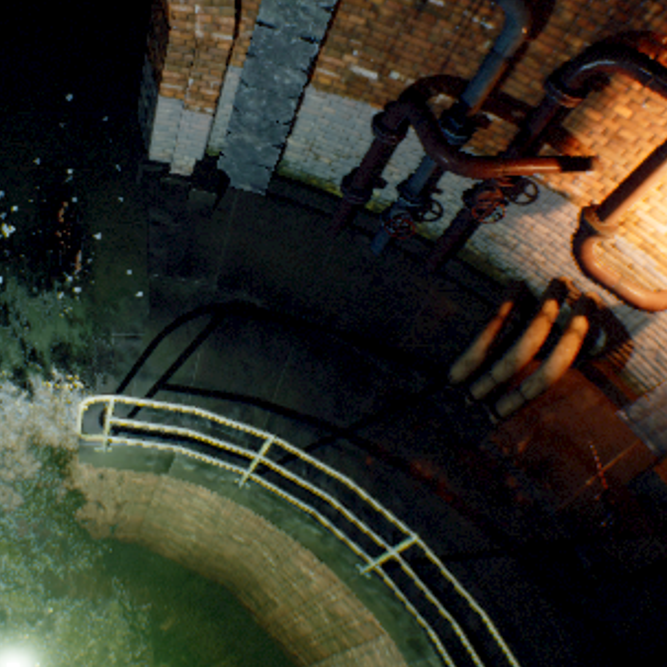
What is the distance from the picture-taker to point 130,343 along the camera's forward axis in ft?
25.0

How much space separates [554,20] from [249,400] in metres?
4.77

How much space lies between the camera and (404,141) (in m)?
7.72

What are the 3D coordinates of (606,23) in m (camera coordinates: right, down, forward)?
(2.31, -2.69, 6.05)

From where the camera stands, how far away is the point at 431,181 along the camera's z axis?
7.74 meters

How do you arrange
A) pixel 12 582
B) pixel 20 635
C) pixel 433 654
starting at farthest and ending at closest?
pixel 20 635, pixel 12 582, pixel 433 654

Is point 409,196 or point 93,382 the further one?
point 409,196

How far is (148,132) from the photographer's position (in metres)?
8.24

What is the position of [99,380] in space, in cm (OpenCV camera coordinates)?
(-250, 47, 735)

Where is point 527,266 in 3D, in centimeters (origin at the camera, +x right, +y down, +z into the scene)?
(215, -84, 841)

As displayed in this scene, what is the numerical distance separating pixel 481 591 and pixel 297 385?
8.67 ft

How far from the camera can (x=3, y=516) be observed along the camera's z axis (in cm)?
936

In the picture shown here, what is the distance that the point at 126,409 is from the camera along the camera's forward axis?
23.8 feet

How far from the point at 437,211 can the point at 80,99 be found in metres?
5.11

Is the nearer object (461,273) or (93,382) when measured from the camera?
(93,382)

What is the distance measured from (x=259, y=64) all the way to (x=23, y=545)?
8.38 metres

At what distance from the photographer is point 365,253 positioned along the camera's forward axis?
881 cm

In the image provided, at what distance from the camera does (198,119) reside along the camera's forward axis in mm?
7633

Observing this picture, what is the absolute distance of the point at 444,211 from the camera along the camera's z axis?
8.34 meters

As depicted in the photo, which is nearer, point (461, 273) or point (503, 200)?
point (503, 200)

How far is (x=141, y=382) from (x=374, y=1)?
179 inches

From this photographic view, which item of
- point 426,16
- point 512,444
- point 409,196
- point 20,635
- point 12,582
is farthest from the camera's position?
point 20,635

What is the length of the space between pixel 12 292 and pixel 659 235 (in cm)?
679
